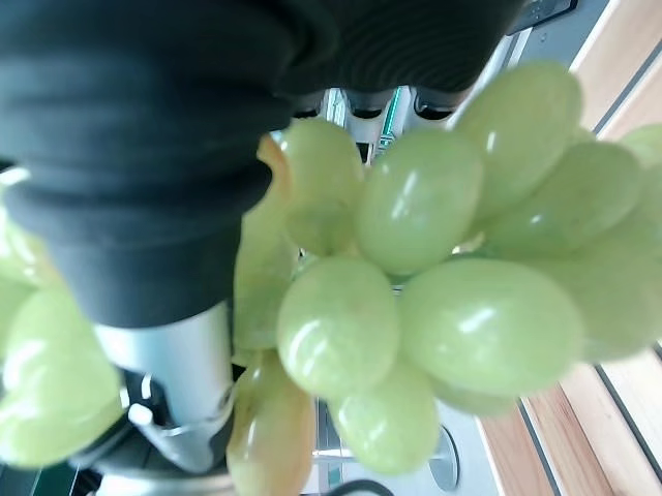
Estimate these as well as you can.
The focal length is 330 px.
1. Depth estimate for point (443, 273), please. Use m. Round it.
0.07
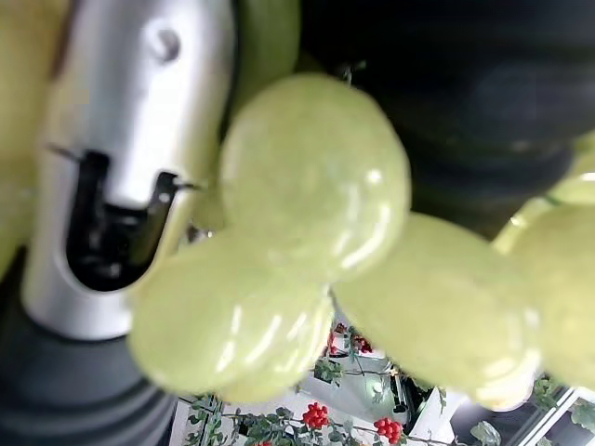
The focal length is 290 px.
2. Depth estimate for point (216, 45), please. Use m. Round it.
0.06
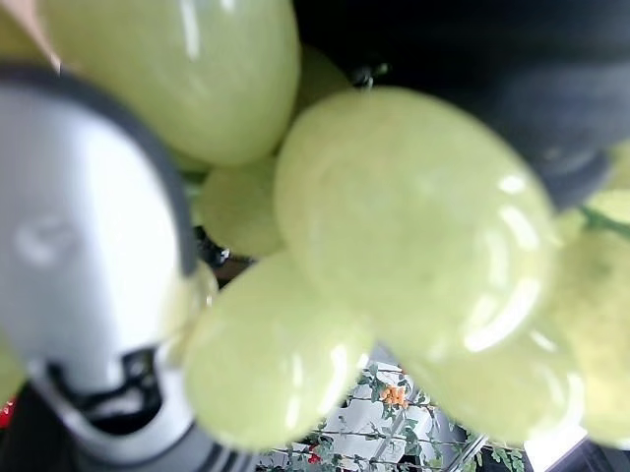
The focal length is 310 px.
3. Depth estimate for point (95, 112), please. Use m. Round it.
0.05
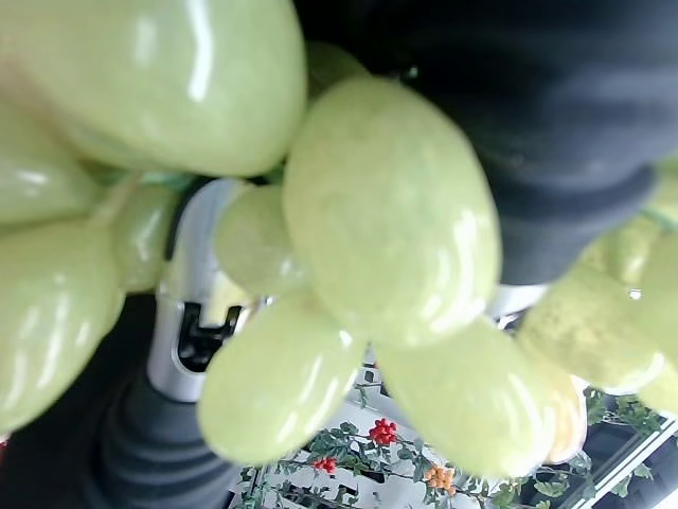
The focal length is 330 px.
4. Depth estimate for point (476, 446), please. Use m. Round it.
0.06
